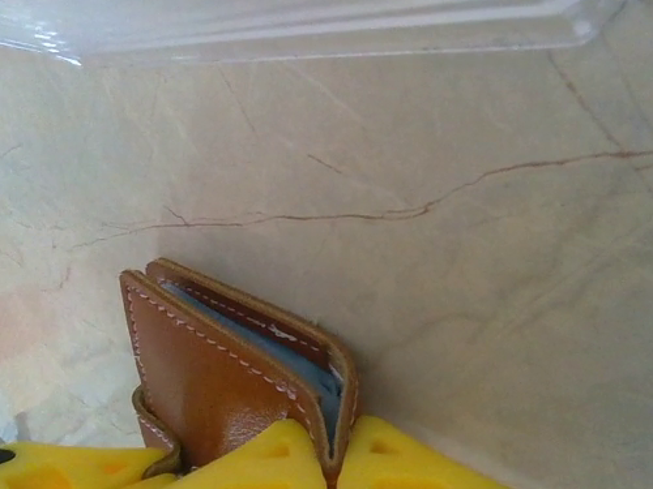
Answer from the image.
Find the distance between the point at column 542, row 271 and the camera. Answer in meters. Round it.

0.07 metres

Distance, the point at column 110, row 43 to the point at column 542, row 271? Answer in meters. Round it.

0.09 metres

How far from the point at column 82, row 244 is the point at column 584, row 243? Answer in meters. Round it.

0.14 metres

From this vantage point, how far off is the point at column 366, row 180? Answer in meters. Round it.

0.08 metres

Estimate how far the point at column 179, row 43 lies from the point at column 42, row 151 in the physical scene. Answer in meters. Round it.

0.07 metres

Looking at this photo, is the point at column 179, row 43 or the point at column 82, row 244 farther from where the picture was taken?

The point at column 82, row 244

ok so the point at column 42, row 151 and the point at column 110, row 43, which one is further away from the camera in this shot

The point at column 42, row 151

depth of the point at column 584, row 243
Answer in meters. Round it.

0.06 metres

